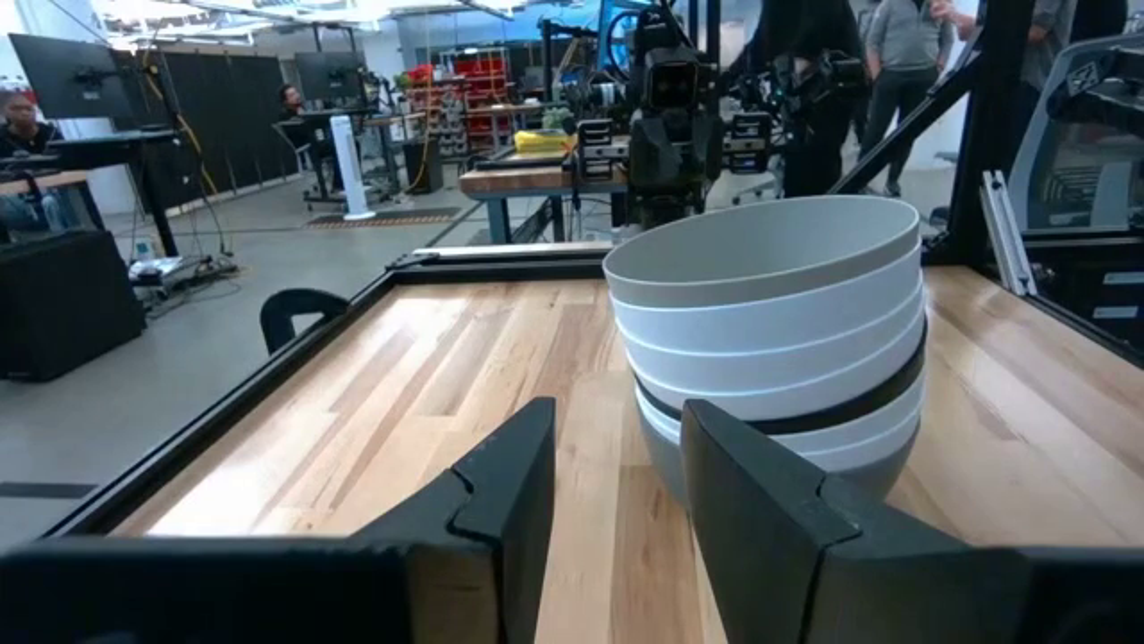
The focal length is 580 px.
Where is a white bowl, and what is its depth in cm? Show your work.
Position in the image: (789, 321)
Endpoints: (626, 335), (917, 285)
Span in the image = √((917 − 626)² + (335 − 285)²) = 295 px
Real span ≈ 12.7 cm
Depth = focal length × real span / span in the image = 580 × 12.7 / 295 = 25.0 cm
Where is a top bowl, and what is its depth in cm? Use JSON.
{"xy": [773, 249], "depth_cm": 36.3}
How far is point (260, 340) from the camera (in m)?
2.91
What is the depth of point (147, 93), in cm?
368.4
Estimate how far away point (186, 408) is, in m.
2.29
